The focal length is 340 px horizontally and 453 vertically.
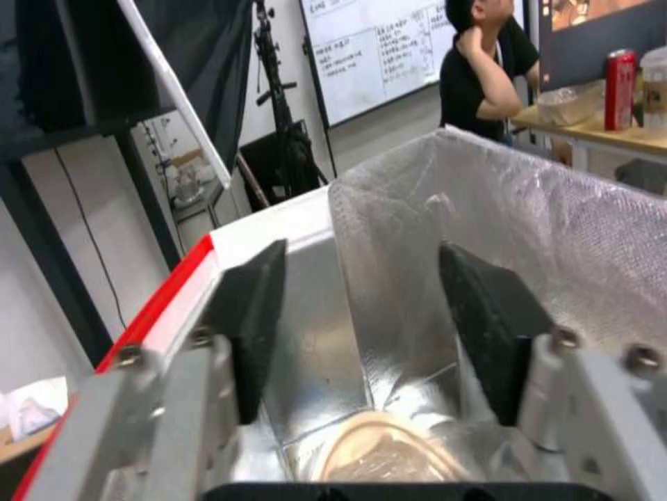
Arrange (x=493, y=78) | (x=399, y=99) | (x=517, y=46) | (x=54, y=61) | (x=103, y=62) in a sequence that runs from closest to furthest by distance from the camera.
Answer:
1. (x=54, y=61)
2. (x=103, y=62)
3. (x=493, y=78)
4. (x=517, y=46)
5. (x=399, y=99)

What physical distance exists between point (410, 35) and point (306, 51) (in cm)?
72.3

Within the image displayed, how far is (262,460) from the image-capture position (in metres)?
0.311

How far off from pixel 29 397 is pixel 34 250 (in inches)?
9.23

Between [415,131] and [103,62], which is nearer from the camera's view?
[103,62]

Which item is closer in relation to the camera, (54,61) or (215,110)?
(54,61)

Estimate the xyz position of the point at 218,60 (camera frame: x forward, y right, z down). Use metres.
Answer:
(1.053, -0.366, -0.450)

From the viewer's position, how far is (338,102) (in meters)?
2.344

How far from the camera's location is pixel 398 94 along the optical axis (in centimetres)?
241.4

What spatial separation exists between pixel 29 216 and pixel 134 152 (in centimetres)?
52.8

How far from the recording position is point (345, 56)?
2.246 meters

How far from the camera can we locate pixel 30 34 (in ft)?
2.127

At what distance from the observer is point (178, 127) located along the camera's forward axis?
2027mm

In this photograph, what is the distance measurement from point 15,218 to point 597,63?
1449mm

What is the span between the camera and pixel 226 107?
42.47 inches

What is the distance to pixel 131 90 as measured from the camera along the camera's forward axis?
38.72 inches

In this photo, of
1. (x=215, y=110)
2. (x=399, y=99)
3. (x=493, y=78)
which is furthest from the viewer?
(x=399, y=99)

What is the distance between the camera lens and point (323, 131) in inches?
94.83

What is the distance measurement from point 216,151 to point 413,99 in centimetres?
197.9

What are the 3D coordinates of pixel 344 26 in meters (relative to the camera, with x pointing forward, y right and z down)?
(2.186, 0.065, -1.103)

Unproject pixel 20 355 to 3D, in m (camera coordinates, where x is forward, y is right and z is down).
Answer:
(0.684, -0.644, 0.159)

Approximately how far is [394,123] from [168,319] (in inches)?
105.41

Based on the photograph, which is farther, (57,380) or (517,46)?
(517,46)
